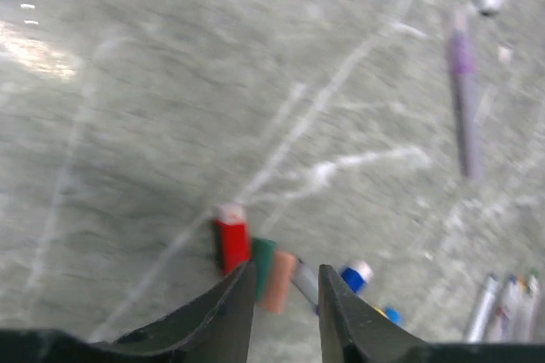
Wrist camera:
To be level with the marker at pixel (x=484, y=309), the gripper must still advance 8.1 cm.
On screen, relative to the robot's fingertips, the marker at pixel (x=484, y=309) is lower.
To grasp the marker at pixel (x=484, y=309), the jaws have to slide right.
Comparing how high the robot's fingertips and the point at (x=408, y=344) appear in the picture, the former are higher.
